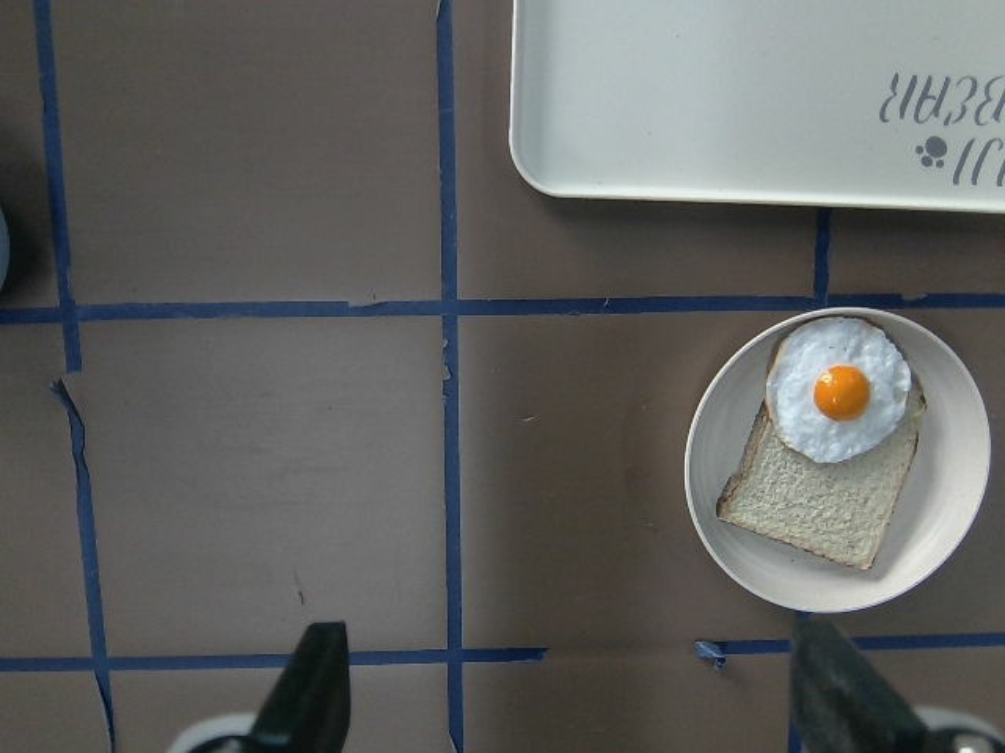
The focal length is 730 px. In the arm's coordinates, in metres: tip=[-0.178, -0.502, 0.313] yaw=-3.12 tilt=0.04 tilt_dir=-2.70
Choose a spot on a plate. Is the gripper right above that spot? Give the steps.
Plate: at (939, 498)
Where the gripper would land: (510, 421)
Offset right in the image ≈ 0.281 m
Offset up in the image ≈ -0.058 m
Image right, in the arm's axes = (cos(yaw), sin(yaw)) = (cos(-3.12), sin(-3.12)) = (-1.000, -0.022)
Image up, in the arm's axes = (-sin(yaw), cos(yaw)) = (0.022, -1.000)
Move = offset right * image right + offset up * image up = 0.281 * (-1.000, -0.022) + (-0.058) * (0.022, -1.000) = (-0.282, 0.052) m
Target = tip + move = (-0.178, -0.502) + (-0.282, 0.052) = (-0.460, -0.450) m
Distance to move = sqrt((-0.282)^2 + 0.052^2) = 0.287 m
Lined up (within 0.02 m)? 0.287 >= 0.02, so no
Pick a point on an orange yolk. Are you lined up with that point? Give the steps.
Orange yolk: at (842, 385)
Where the gripper would land: (510, 421)
Offset right in the image ≈ 0.202 m
Offset up in the image ≈ 0.022 m
Image right, in the arm's axes = (cos(yaw), sin(yaw)) = (cos(-3.12), sin(-3.12)) = (-1.000, -0.022)
Image up, in the arm's axes = (-sin(yaw), cos(yaw)) = (0.022, -1.000)
Move = offset right * image right + offset up * image up = 0.202 * (-1.000, -0.022) + 0.022 * (0.022, -1.000) = (-0.202, -0.026) m
Target = tip + move = (-0.178, -0.502) + (-0.202, -0.026) = (-0.380, -0.528) m
Distance to move = sqrt((-0.202)^2 + (-0.026)^2) = 0.204 m
Lined up (within 0.02 m)? 0.204 >= 0.02, so no
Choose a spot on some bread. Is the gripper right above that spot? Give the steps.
Bread: at (825, 509)
Where the gripper would land: (510, 421)
Offset right in the image ≈ 0.202 m
Offset up in the image ≈ -0.061 m
Image right, in the arm's axes = (cos(yaw), sin(yaw)) = (cos(-3.12), sin(-3.12)) = (-1.000, -0.022)
Image up, in the arm's axes = (-sin(yaw), cos(yaw)) = (0.022, -1.000)
Move = offset right * image right + offset up * image up = 0.202 * (-1.000, -0.022) + (-0.061) * (0.022, -1.000) = (-0.203, 0.057) m
Target = tip + move = (-0.178, -0.502) + (-0.203, 0.057) = (-0.381, -0.445) m
Distance to move = sqrt((-0.203)^2 + 0.057^2) = 0.211 m
Lined up (within 0.02 m)? 0.211 >= 0.02, so no
